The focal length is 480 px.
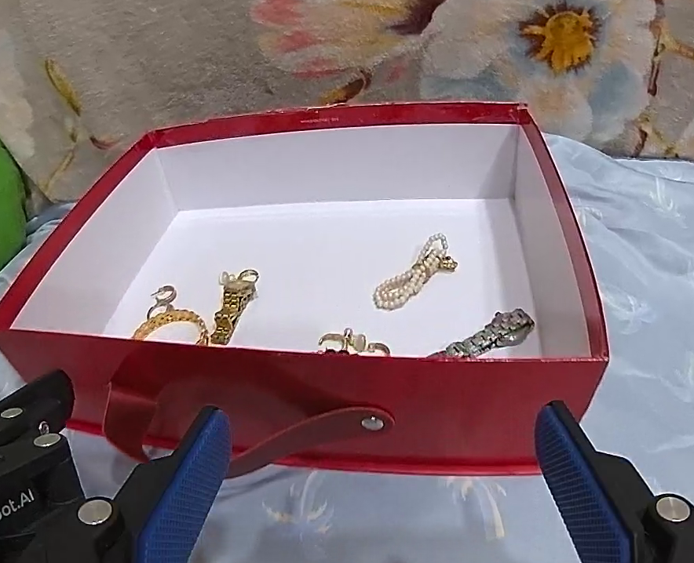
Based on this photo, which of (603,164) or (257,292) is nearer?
(257,292)

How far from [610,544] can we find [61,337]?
239mm

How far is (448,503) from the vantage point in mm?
218

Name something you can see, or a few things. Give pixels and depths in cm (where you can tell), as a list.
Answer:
- red strap handle [295,434]: 20.6 cm
- pearl bracelet [417,271]

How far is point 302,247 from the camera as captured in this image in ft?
1.260

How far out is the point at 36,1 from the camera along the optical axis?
13.32 inches

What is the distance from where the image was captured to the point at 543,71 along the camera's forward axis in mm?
370

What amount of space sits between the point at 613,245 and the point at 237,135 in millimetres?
320

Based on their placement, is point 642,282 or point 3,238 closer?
point 642,282

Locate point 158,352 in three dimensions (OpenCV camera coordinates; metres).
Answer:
(-0.083, 0.031, 0.202)

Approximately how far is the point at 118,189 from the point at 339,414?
28.0cm

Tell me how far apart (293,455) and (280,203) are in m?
0.251

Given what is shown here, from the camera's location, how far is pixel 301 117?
37.6cm

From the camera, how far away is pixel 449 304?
1.041 feet

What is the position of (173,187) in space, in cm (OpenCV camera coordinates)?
(-16.6, -8.9, 43.6)

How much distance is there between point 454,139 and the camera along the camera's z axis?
14.47 inches

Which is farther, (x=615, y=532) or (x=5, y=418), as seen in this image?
(x=5, y=418)

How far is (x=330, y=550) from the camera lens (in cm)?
20.5
